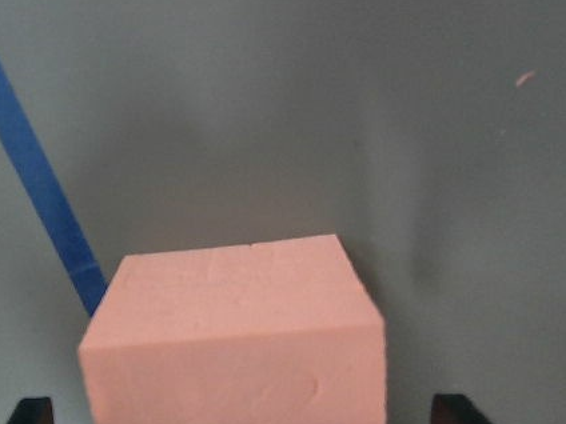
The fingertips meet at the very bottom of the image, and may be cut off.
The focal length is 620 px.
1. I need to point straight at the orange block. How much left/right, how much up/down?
You'd go 0.1 inches left and 0.9 inches up.
